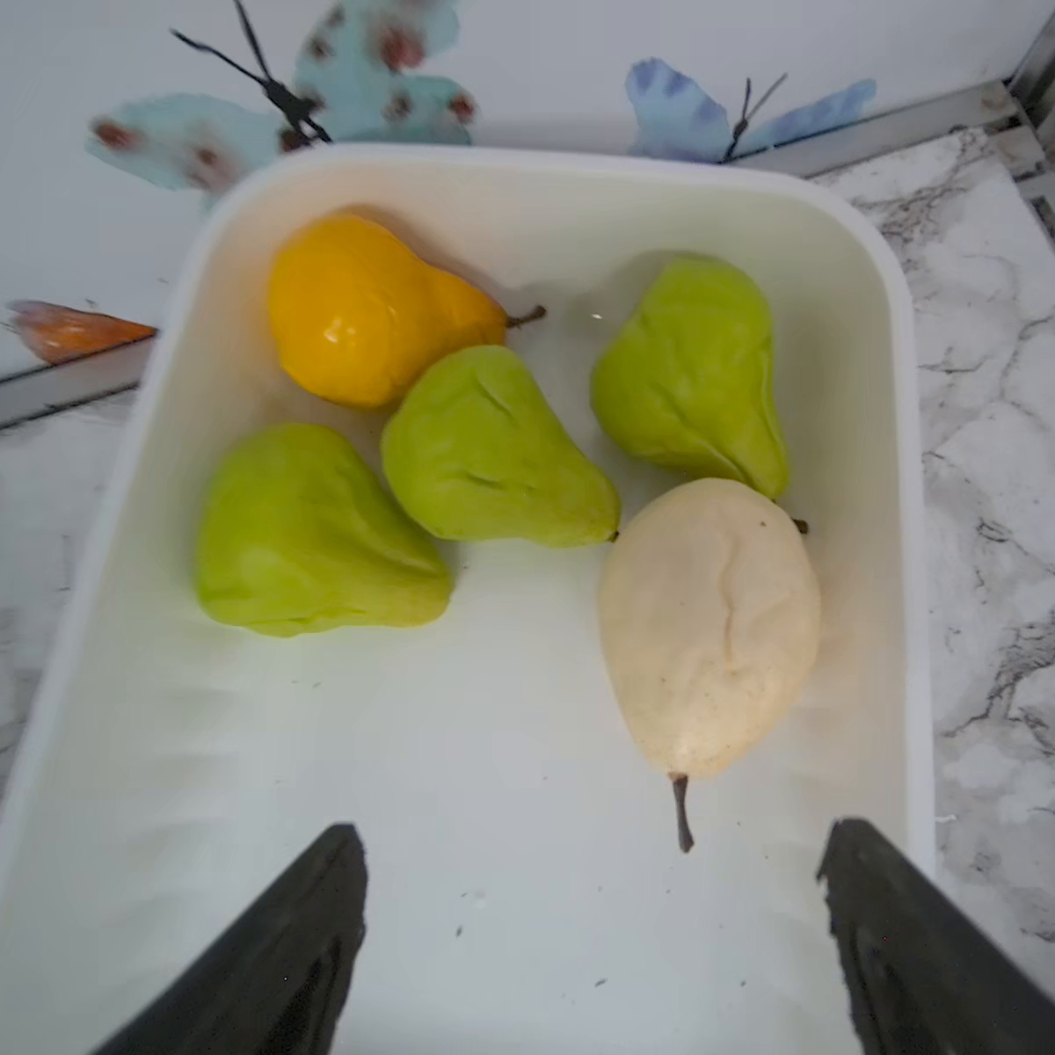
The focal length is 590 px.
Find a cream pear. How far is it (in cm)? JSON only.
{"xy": [711, 621], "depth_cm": 17.1}
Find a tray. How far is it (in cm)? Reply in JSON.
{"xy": [142, 731], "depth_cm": 19.9}
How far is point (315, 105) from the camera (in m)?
0.23
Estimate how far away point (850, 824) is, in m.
0.09
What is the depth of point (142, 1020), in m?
0.06
